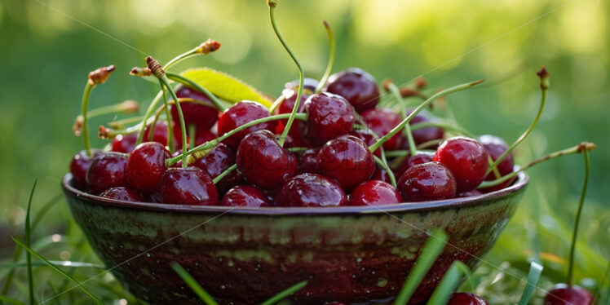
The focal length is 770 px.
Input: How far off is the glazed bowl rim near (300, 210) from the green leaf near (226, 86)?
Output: 10.9 centimeters
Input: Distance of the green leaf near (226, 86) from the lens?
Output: 33.5 centimeters
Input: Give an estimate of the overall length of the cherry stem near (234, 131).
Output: 5.5 centimeters
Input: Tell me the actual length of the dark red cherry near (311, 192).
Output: 2.3 centimeters
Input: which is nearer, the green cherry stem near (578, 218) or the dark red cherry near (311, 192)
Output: The dark red cherry
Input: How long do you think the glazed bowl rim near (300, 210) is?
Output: 14.8 centimeters
